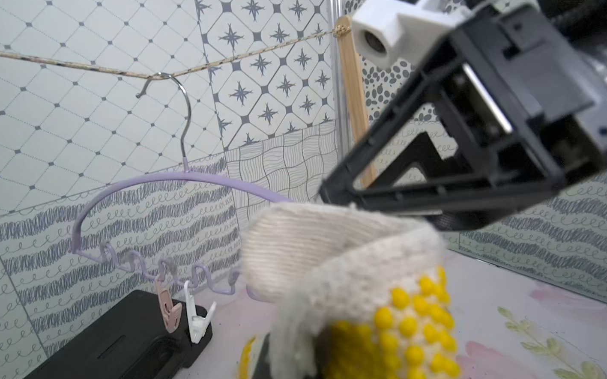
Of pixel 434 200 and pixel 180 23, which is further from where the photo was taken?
pixel 180 23

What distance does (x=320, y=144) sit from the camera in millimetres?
854

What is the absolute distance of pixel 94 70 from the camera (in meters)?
0.458

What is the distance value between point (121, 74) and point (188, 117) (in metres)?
0.134

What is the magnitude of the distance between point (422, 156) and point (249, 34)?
577mm

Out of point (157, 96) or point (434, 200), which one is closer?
point (434, 200)

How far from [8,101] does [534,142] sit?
0.610 metres

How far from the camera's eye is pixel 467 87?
0.367 ft

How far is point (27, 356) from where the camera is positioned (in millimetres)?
469

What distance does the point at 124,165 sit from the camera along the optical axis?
20.40 inches

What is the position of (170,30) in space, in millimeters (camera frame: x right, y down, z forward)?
(-254, -283, 528)

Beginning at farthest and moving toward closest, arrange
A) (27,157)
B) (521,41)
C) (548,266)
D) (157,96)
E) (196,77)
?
(548,266) → (196,77) → (157,96) → (27,157) → (521,41)

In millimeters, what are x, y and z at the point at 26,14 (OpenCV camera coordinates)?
(-408, -242, 395)

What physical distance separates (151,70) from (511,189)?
587 mm

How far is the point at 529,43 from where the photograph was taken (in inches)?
4.22

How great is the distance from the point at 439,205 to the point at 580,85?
56mm

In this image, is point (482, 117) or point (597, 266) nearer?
point (482, 117)

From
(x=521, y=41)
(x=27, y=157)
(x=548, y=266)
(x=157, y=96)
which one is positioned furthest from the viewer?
(x=548, y=266)

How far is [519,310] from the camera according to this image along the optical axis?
0.497 meters

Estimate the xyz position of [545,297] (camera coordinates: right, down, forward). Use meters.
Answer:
(0.403, 0.170, 0.514)

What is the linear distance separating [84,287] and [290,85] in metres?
0.606

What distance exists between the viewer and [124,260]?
0.545 m

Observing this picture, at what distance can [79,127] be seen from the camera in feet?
1.521
